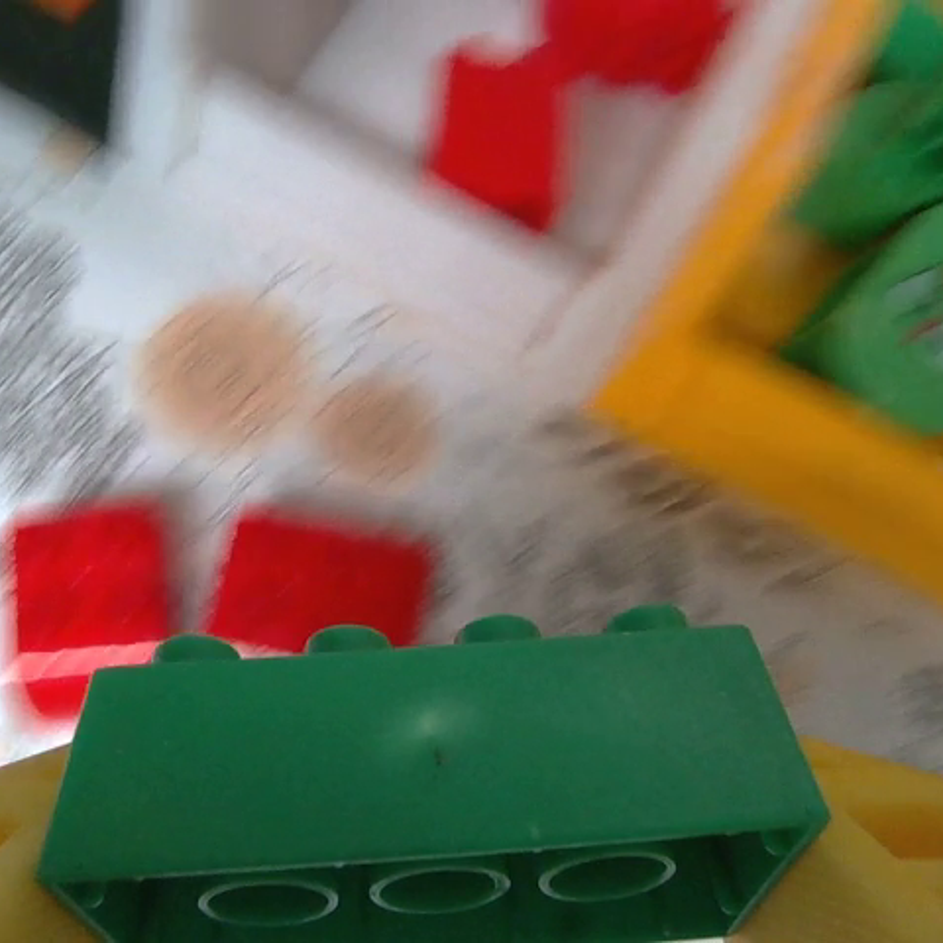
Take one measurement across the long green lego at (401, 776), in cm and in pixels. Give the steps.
Physical size ≈ 6.2 cm
Edge pixels: (63, 776), (812, 776)
Size in pixels = 812 - 63 = 749 px
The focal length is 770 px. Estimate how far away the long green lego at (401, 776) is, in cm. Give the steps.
Distance from the camera = focal length * physical size / size in pixels = 770 * 6.2 / 749 = 6.4 cm
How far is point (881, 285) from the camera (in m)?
0.173
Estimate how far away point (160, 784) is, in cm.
6.3
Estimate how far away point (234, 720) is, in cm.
6.7
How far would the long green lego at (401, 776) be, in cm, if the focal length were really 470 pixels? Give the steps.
Distance from the camera = focal length * physical size / size in pixels = 470 * 6.2 / 749 = 3.9 cm
